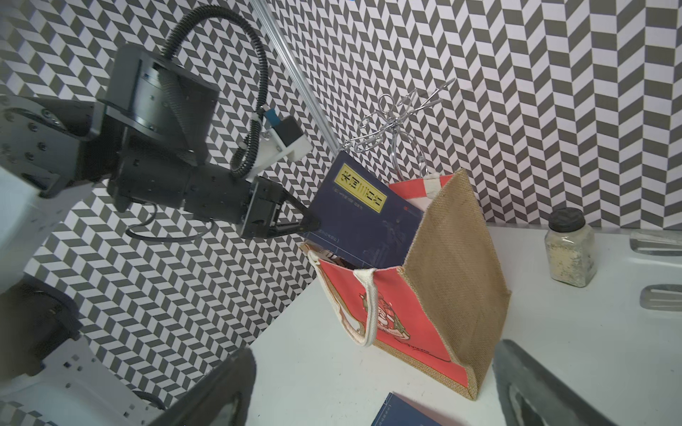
Which lateral direction should the end effector move to get clear of the yellow label?
=> right
Quick question: the navy book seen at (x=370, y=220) or the canvas bag seen at (x=427, y=308), which is farther from the gripper's fingertips?
=> the navy book
I need the image direction: is the canvas bag seen at (x=427, y=308) up or down from the yellow label in this shot?
=> down
Is advancing the gripper 10 centimeters enough to take its fingertips past the yellow label? Yes or no?
=> no
